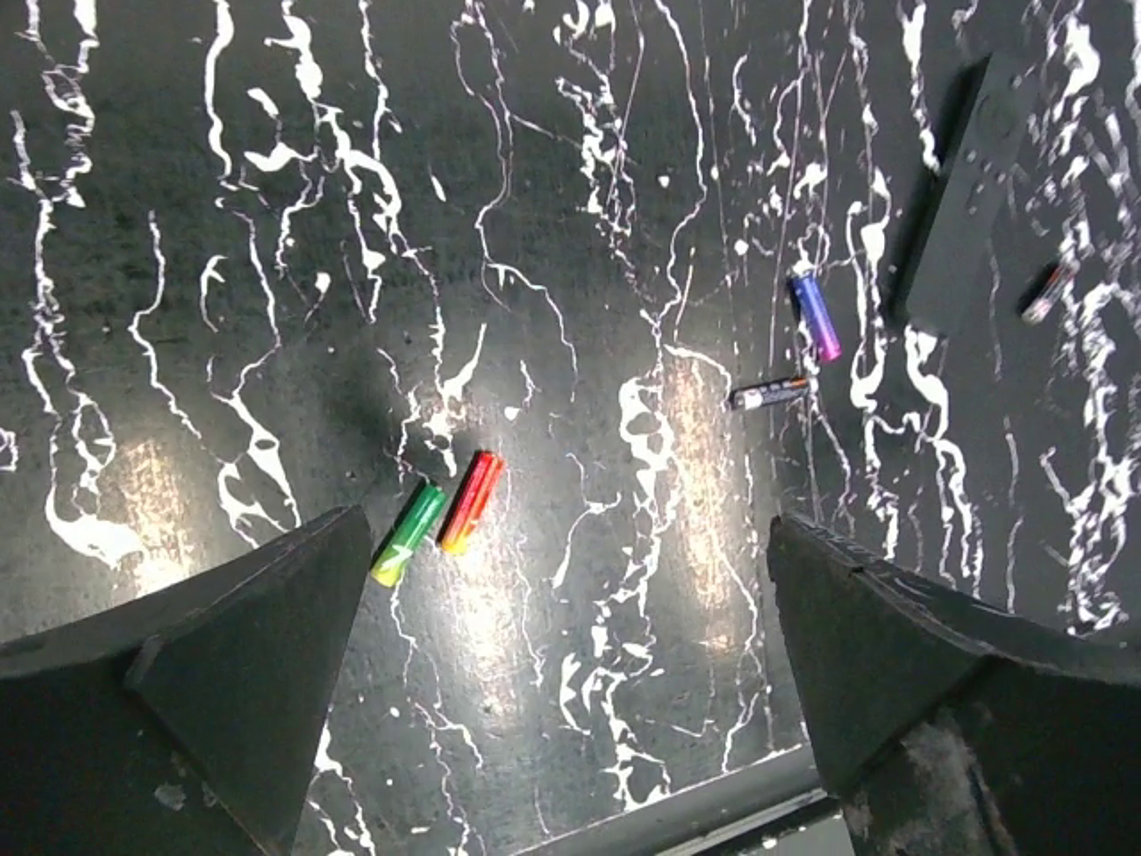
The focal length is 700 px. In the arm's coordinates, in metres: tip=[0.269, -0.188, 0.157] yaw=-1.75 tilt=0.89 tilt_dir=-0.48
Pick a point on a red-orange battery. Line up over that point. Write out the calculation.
Red-orange battery: pixel (471, 500)
Where the gripper would land: (440, 469)
Error right in the image: about 0.011 m
Error up in the image: about -0.011 m
Image right, in the arm's axes = (cos(yaw), sin(yaw)) = (cos(-1.75), sin(-1.75)) = (-0.178, -0.984)
Image up, in the arm's axes = (-sin(yaw), cos(yaw)) = (0.984, -0.178)
Move = error right * image right + error up * image up = 0.011 * (-0.178, -0.984) + (-0.011) * (0.984, -0.178) = (-0.013, -0.009) m
Goal = tip + move = (0.269, -0.188) + (-0.013, -0.009) = (0.256, -0.197) m
Length of the move = sqrt((-0.013)^2 + (-0.009)^2) = 0.016 m
Lined up to begin with (within 0.02 m)? 0.016 < 0.02, so yes
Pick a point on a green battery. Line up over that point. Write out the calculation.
Green battery: pixel (410, 532)
Where the gripper would land: (440, 469)
Error right in the image: about -0.013 m
Error up in the image: about -0.024 m
Image right, in the arm's axes = (cos(yaw), sin(yaw)) = (cos(-1.75), sin(-1.75)) = (-0.178, -0.984)
Image up, in the arm's axes = (-sin(yaw), cos(yaw)) = (0.984, -0.178)
Move = error right * image right + error up * image up = -0.013 * (-0.178, -0.984) + (-0.024) * (0.984, -0.178) = (-0.021, 0.017) m
Goal = tip + move = (0.269, -0.188) + (-0.021, 0.017) = (0.248, -0.171) m
Length of the move = sqrt((-0.021)^2 + 0.017^2) = 0.027 m
Lined up to begin with (within 0.02 m)? 0.027 >= 0.02, so no
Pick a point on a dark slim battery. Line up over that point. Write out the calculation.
Dark slim battery: pixel (771, 393)
Where the gripper would land: (440, 469)
Error right in the image: about 0.154 m
Error up in the image: about 0.036 m
Image right, in the arm's axes = (cos(yaw), sin(yaw)) = (cos(-1.75), sin(-1.75)) = (-0.178, -0.984)
Image up, in the arm's axes = (-sin(yaw), cos(yaw)) = (0.984, -0.178)
Move = error right * image right + error up * image up = 0.154 * (-0.178, -0.984) + 0.036 * (0.984, -0.178) = (0.008, -0.158) m
Goal = tip + move = (0.269, -0.188) + (0.008, -0.158) = (0.277, -0.346) m
Length of the move = sqrt(0.008^2 + (-0.158)^2) = 0.158 m
Lined up to begin with (within 0.02 m)? 0.158 >= 0.02, so no
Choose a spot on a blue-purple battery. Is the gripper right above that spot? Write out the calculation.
Blue-purple battery: pixel (815, 316)
Where the gripper would land: (440, 469)
Error right in the image: about 0.178 m
Error up in the image: about 0.073 m
Image right, in the arm's axes = (cos(yaw), sin(yaw)) = (cos(-1.75), sin(-1.75)) = (-0.178, -0.984)
Image up, in the arm's axes = (-sin(yaw), cos(yaw)) = (0.984, -0.178)
Move = error right * image right + error up * image up = 0.178 * (-0.178, -0.984) + 0.073 * (0.984, -0.178) = (0.040, -0.188) m
Goal = tip + move = (0.269, -0.188) + (0.040, -0.188) = (0.309, -0.376) m
Length of the move = sqrt(0.040^2 + (-0.188)^2) = 0.192 m
Lined up (within 0.02 m)? 0.192 >= 0.02, so no
